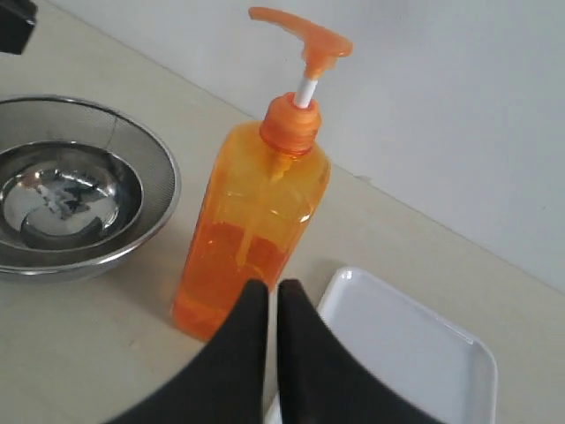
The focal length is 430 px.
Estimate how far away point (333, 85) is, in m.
0.572
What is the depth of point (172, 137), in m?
0.590
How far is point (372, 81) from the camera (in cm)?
54.5
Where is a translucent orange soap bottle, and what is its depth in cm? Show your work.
Position in the image: (269, 177)
Endpoints: (214, 168), (321, 196)
Span in pixels = sqrt((321 - 214)^2 + (196 - 168)^2) = 111 px
Real span: about 7.3 cm
Distance from the camera = focal length * real span / span in pixels = 430 * 7.3 / 111 = 28.3 cm
